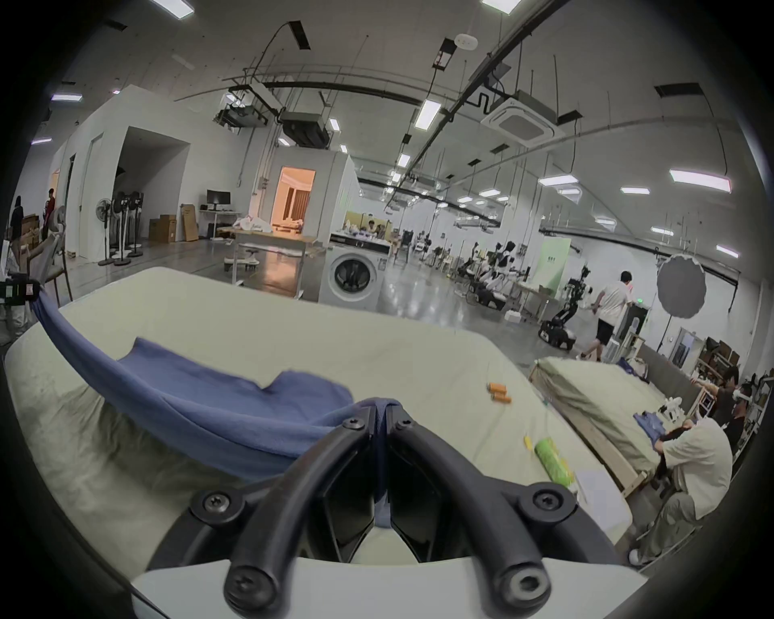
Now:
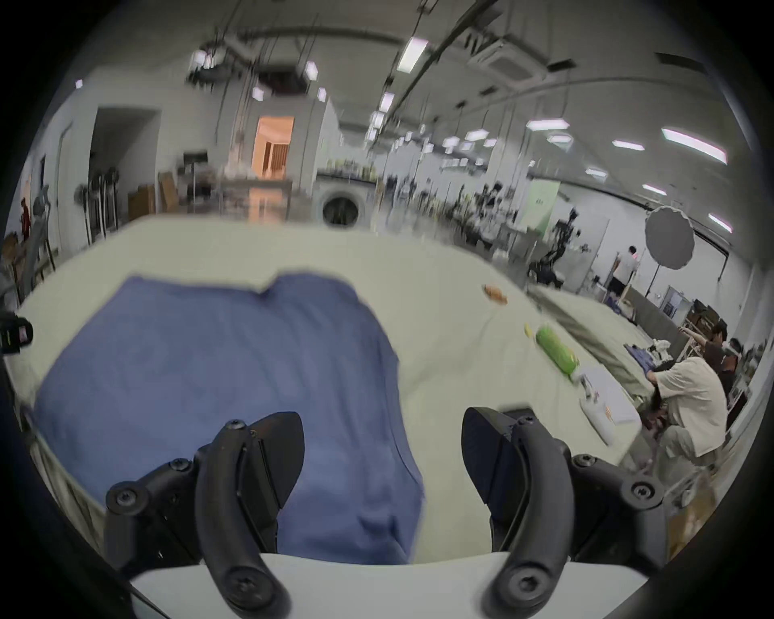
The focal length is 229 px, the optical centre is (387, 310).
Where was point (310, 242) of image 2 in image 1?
[312, 329]
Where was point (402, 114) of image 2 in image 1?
[418, 171]
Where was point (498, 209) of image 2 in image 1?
[510, 269]
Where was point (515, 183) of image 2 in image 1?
[527, 240]
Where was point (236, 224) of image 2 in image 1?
[247, 293]
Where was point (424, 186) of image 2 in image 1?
[439, 241]
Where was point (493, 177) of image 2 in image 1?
[505, 236]
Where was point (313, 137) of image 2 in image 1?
[332, 189]
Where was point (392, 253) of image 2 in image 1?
[396, 344]
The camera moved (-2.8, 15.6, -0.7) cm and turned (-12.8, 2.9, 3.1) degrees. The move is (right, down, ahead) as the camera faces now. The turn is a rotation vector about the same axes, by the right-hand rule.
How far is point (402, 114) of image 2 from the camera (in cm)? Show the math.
In image 1: (418, 171)
Lens distortion: too large to triangulate
Estimated depth ≈ 611.9 cm
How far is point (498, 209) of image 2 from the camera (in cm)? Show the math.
In image 1: (510, 269)
Lens distortion: too large to triangulate
Estimated depth ≈ 432.1 cm
